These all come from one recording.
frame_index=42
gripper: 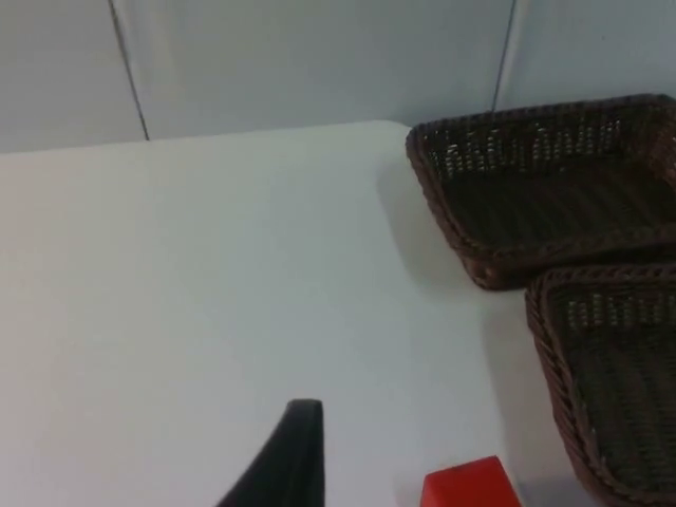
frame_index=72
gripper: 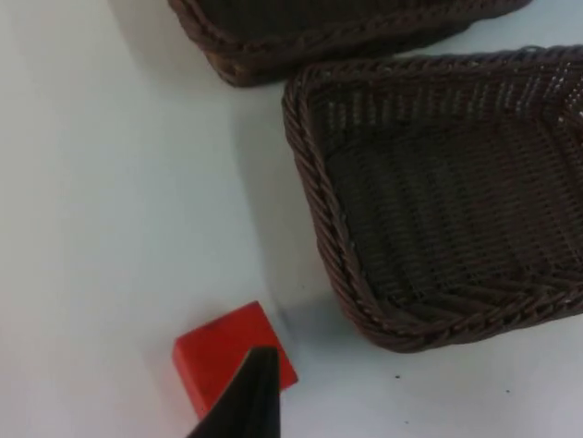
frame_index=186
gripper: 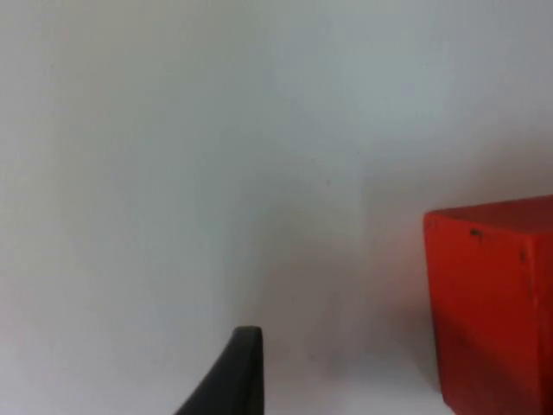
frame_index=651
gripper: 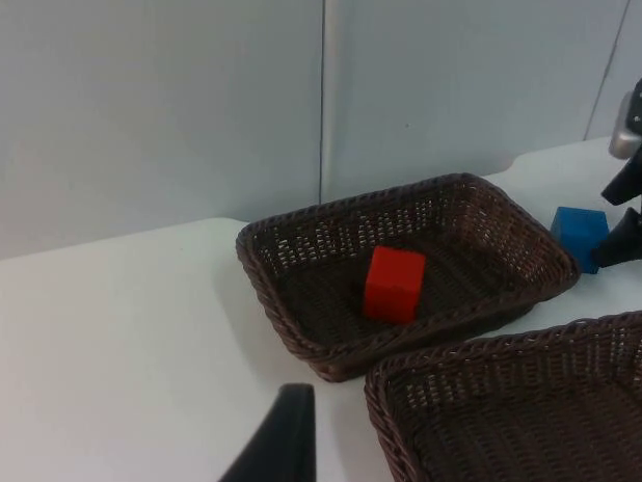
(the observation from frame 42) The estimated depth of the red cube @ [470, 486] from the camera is 391 mm.
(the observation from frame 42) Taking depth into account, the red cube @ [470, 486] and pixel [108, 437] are 255 mm apart.
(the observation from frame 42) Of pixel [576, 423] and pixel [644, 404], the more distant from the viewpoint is pixel [644, 404].
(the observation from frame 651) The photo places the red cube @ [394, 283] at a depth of 562 mm.
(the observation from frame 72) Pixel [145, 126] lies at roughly 387 mm from the camera.
